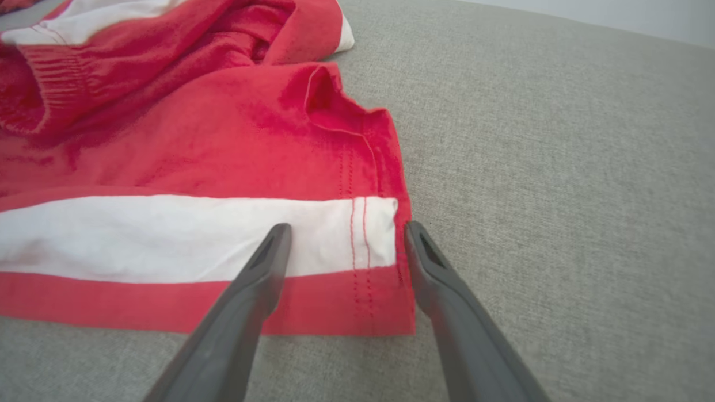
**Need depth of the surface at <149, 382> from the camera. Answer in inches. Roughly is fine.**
Around 4 inches

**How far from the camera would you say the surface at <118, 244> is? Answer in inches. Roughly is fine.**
Around 4 inches

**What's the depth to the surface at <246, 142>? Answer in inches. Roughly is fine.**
Around 5 inches

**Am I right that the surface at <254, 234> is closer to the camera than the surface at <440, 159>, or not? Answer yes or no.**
Yes

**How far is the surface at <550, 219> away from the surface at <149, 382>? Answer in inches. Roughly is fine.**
Around 7 inches

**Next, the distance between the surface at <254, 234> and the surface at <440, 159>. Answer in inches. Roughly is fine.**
Around 4 inches

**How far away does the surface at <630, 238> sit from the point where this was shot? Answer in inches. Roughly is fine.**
Around 5 inches

